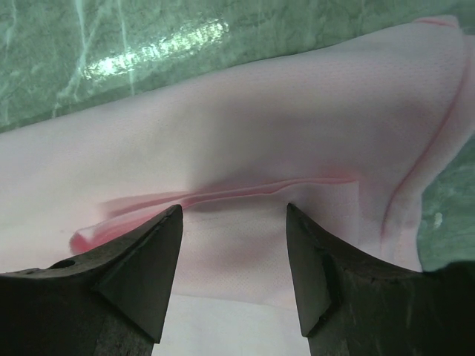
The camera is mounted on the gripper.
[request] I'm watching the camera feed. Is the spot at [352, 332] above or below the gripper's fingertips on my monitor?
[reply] below
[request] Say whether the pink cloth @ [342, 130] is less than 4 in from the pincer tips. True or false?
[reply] true
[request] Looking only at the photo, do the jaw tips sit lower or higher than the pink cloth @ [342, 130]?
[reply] lower
